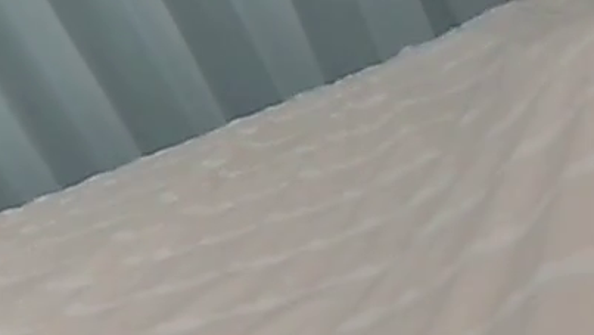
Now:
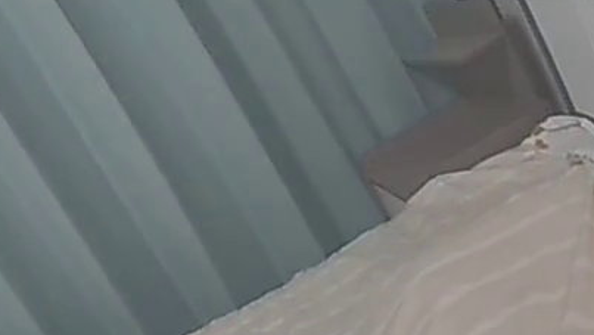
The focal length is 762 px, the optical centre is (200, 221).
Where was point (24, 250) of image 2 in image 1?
[91, 1]
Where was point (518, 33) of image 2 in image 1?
out of view
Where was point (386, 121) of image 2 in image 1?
out of view
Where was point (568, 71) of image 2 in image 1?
out of view
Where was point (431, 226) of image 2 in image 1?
[581, 3]
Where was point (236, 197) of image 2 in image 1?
out of view
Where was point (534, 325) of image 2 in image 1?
out of view
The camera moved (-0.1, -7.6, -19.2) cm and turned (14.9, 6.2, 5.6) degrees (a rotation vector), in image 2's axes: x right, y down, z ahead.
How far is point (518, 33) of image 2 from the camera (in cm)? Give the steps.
Same point in image 1: out of view, so can't triangulate
Depth by eye ≈ 128.2 cm
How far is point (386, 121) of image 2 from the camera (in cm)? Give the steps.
Same point in image 1: out of view, so can't triangulate
Depth by eye ≈ 162.8 cm
